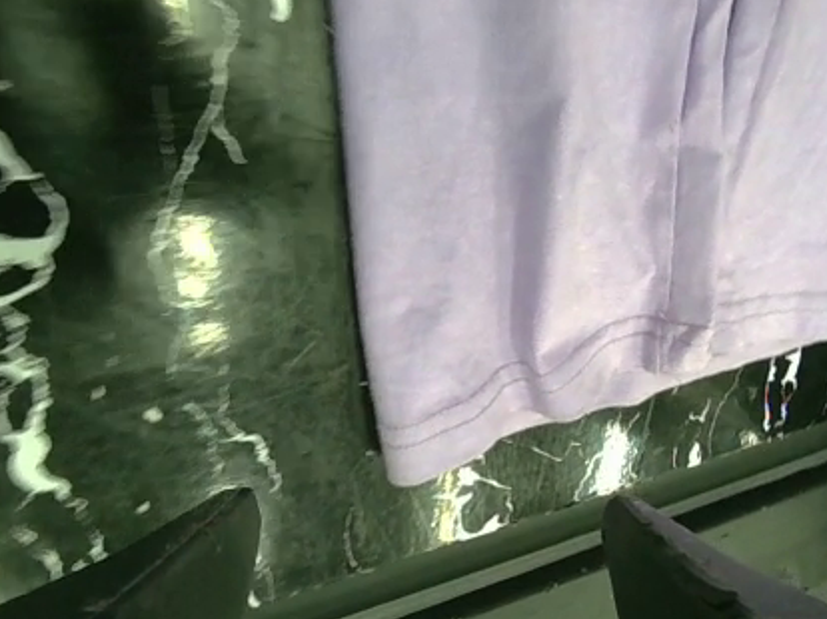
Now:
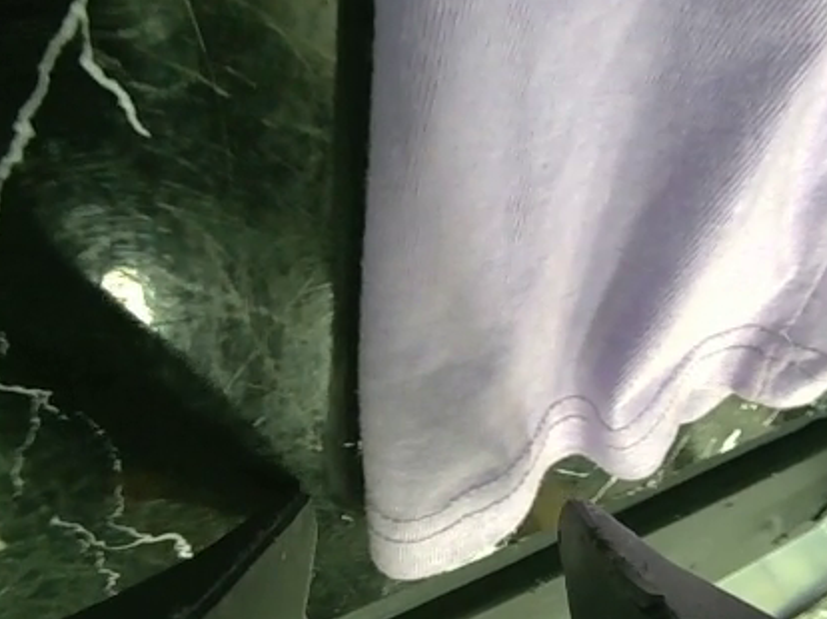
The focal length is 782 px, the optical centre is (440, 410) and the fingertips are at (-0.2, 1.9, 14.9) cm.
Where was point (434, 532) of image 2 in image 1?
[422, 439]
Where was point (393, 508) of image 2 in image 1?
[392, 418]
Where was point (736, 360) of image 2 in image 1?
[640, 345]
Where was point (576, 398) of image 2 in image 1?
[518, 363]
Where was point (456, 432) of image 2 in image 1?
[424, 357]
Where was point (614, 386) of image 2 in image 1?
[533, 341]
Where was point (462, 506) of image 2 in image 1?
[439, 421]
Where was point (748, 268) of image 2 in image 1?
[612, 263]
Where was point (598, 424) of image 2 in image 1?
[533, 377]
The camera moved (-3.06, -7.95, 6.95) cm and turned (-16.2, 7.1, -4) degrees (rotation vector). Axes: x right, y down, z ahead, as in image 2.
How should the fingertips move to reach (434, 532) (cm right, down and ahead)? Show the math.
In image 1: (422, 439)
Lens distortion: small
Without the rotation = (422, 439) rotated by (16.2, -7.1, 4) degrees = (328, 208)
Parallax in y = 208 − 532 = -324 px
Pixels from centre = 208 − 410 = -202 px
Depth = (focal length × move down − pixels from centre × move ahead) ÷ parallax = (782 × (-7.95) − (-202) × 6.95) ÷ (-324) = (-6216.9 − (-1403.9)) ÷ (-324) = -4813 ÷ (-324) = 14.9 cm
Right of the camera = (x − centre x) × depth ÷ focal length = (434 − 440) × 14.9 ÷ 782 = -0.1 cm
Down from the camera = (y − centre y) × depth ÷ focal length = (532 − 410) × 14.9 ÷ 782 = 2.3 cm
From the fingertips = (right, down, depth) − fingertips = (-0.1, 2.3, 14.9) − (-0.2, 1.9, 14.9) = (0.1, 0.4, 0.0) cm
Is that point where the fingertips would close? yes
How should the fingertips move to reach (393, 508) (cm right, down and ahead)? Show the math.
In image 1: (392, 418)
Lens distortion: small
Without the rotation = (392, 418) rotated by (16.2, -7.1, 4) degrees = (297, 182)
Parallax in y = 182 − 508 = -326 px
Pixels from centre = 182 − 410 = -228 px
Depth = (focal length × move down − pixels from centre × move ahead) ÷ parallax = (782 × (-7.95) − (-228) × 6.95) ÷ (-326) = (-6216.9 − (-1584.6)) ÷ (-326) = -4632.3 ÷ (-326) = 14.2 cm
Right of the camera = (x − centre x) × depth ÷ focal length = (393 − 440) × 14.2 ÷ 782 = -0.9 cm
Down from the camera = (y − centre y) × depth ÷ focal length = (508 − 410) × 14.2 ÷ 782 = 1.8 cm
From the fingertips = (right, down, depth) − fingertips = (-0.9, 1.8, 14.2) − (-0.2, 1.9, 14.9) = (-0.7, -0.1, -0.7) cm
Is that point where the fingertips would close? yes
